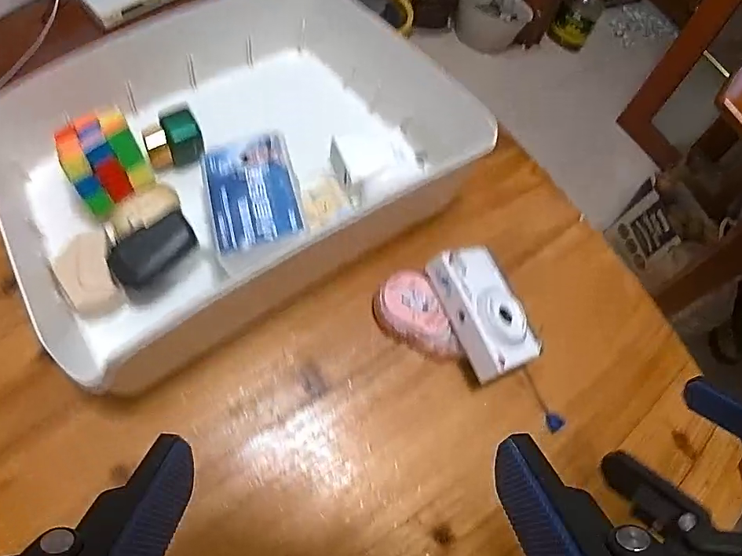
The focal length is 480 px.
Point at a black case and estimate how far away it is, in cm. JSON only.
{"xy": [151, 260], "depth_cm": 26.8}
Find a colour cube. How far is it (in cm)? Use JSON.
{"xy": [100, 159], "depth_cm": 27.1}
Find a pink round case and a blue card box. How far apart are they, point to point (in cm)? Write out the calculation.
Pink round case: pixel (411, 309), depth ~ 30.0 cm
Blue card box: pixel (253, 195), depth ~ 27.3 cm
Gap across the image ~ 11.6 cm
Depth gap = 30.0 - 27.3 = 2.7 cm
Total distance = sqrt(gap across the image**2 + depth gap**2) = sqrt(11.6**2 + 2.7**2) = 11.9 cm
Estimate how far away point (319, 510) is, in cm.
26.4
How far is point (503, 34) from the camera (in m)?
1.279
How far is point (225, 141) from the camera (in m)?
0.351
